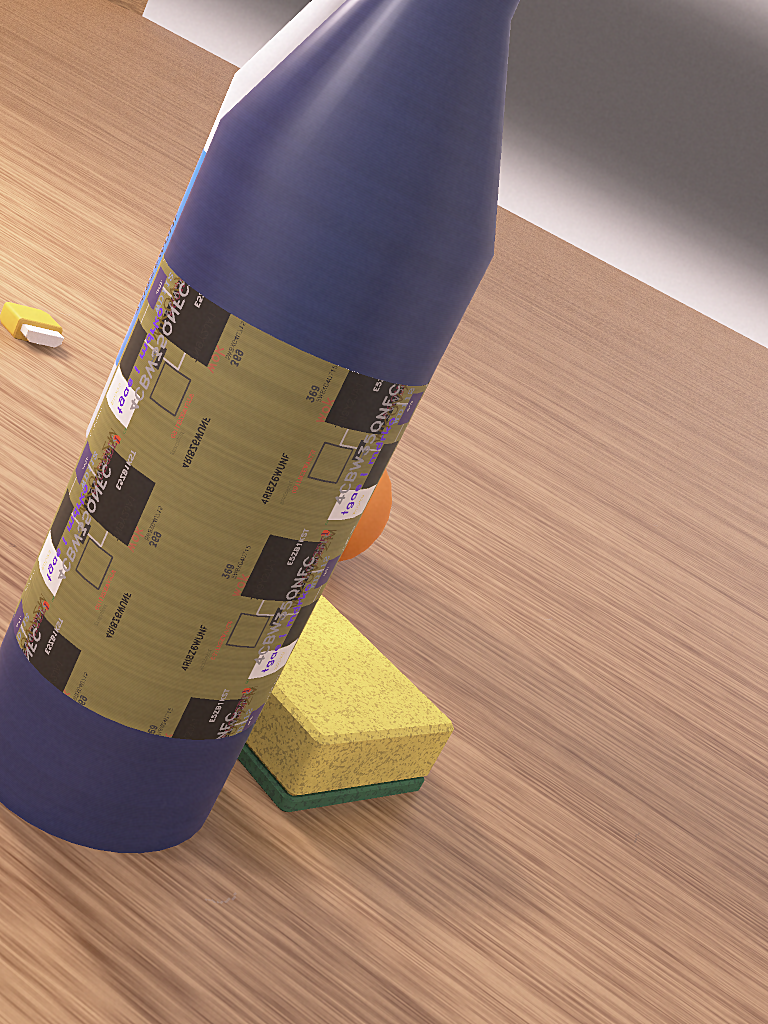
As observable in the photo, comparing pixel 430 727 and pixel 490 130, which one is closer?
pixel 490 130

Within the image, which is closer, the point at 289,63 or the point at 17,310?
the point at 289,63

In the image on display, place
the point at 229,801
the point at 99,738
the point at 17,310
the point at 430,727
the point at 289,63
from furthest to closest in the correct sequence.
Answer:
the point at 17,310 > the point at 430,727 > the point at 229,801 > the point at 99,738 > the point at 289,63

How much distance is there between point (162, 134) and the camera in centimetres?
182.9

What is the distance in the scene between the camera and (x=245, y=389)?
10.98 inches

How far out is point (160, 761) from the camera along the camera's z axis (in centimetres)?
31.6

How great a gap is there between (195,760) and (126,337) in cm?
29.9

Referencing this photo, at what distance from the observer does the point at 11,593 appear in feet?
1.38

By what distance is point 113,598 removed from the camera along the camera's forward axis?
0.30m

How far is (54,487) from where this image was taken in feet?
1.69

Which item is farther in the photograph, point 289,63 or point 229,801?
point 229,801

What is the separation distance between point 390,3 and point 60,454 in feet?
1.09

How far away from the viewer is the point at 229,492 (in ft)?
0.94

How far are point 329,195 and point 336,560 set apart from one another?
0.333ft

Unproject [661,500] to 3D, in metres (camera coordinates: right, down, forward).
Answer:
(0.256, -0.011, 1.092)

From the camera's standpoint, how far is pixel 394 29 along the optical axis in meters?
0.27

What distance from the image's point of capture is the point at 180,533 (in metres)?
0.29

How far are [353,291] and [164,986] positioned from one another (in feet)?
0.57

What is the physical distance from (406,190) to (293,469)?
71 millimetres

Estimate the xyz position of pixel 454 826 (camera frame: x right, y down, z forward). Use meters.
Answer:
(0.025, 0.111, 0.419)

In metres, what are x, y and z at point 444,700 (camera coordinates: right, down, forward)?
(0.026, 0.080, 0.506)

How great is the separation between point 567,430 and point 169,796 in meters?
0.91

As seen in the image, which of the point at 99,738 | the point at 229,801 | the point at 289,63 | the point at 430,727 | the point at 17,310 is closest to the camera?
the point at 289,63
